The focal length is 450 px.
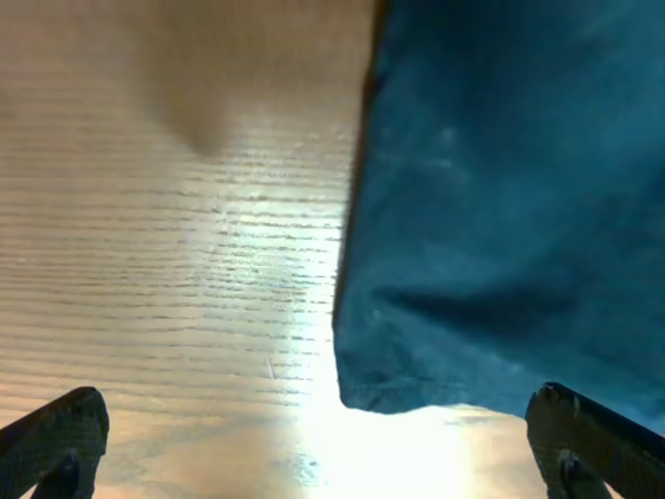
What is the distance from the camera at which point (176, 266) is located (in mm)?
170

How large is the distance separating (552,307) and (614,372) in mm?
46

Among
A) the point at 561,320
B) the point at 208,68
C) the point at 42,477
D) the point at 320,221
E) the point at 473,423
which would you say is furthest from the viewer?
the point at 473,423

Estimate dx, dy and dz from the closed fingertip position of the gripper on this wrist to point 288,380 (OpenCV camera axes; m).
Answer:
(-0.015, 0.023, 0.100)

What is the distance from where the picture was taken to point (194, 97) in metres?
0.144

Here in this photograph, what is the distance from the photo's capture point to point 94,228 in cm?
16.2

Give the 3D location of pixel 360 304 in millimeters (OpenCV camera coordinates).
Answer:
(11, 22, 178)

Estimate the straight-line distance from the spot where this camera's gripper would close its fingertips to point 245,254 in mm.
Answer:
85

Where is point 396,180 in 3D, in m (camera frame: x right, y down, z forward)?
(0.022, -0.024, 0.158)

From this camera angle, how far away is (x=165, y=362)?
0.621 ft

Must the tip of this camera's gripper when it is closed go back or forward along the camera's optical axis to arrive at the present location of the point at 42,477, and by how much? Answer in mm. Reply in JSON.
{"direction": "back", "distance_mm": 21}

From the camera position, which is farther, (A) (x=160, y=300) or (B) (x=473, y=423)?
(B) (x=473, y=423)

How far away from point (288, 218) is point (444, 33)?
7.8cm

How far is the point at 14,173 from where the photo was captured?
0.152 meters

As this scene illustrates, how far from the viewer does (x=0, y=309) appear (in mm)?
175

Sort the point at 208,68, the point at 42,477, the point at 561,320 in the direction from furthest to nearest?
1. the point at 561,320
2. the point at 208,68
3. the point at 42,477

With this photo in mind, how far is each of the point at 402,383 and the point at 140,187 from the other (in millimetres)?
133

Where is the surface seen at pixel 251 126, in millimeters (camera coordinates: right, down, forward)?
(-27, -41, 148)

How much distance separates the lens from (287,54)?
0.139 metres

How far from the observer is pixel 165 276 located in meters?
0.171

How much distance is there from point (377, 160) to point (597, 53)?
75mm

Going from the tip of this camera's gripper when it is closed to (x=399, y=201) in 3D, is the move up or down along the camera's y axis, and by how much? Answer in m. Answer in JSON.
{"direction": "up", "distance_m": 0.051}

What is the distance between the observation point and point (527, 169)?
158mm

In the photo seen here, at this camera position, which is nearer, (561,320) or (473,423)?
(561,320)

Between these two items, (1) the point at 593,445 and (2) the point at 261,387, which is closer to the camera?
(1) the point at 593,445

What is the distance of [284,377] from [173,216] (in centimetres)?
8.4

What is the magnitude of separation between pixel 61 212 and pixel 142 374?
0.077 metres
